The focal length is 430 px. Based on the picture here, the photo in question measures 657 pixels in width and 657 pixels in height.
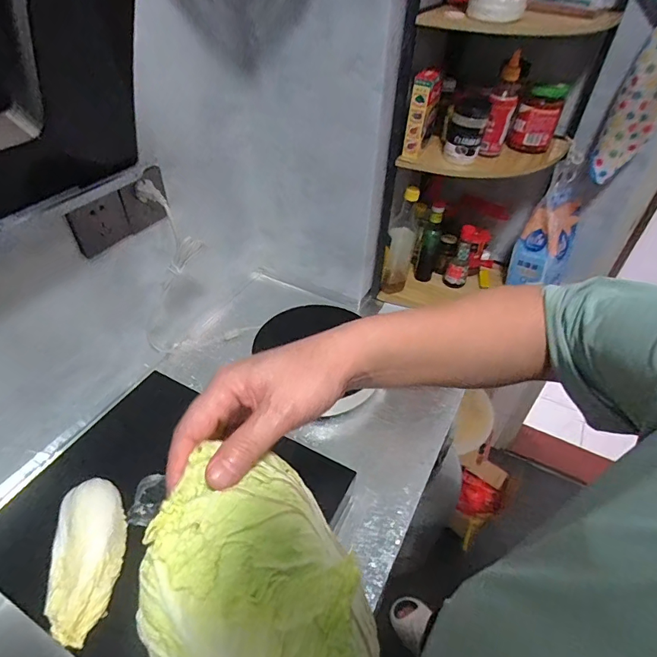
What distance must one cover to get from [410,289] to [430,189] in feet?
0.782

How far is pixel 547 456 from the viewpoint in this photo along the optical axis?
1635mm

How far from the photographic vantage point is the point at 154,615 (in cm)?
22.5

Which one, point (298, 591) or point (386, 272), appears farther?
point (386, 272)

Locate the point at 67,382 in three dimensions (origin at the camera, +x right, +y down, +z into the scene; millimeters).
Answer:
(-432, 90, 715)

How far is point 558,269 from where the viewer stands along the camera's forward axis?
3.361 feet

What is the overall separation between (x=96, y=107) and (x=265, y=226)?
485 mm

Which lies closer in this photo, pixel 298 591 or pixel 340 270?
pixel 298 591

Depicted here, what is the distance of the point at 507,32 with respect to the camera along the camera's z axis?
66.2 centimetres

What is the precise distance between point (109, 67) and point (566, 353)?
0.567 m

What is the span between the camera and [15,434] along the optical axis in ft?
2.142

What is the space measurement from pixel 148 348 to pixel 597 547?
2.550 feet

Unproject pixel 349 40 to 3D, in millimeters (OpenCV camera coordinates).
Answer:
(34, -461, 693)

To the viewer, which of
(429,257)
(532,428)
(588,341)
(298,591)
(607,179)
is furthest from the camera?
(532,428)

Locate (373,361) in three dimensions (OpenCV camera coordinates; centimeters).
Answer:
(3.3, 2.4, 31.4)

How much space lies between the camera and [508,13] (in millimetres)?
651

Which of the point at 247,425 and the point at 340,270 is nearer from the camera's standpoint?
the point at 247,425

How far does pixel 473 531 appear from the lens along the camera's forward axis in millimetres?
1283

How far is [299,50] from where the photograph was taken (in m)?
0.735

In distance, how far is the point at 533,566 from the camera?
0.327 metres

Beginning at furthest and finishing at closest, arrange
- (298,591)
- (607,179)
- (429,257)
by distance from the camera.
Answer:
(429,257)
(607,179)
(298,591)

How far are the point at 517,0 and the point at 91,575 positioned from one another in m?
0.948

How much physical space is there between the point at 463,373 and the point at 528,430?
60.98 inches
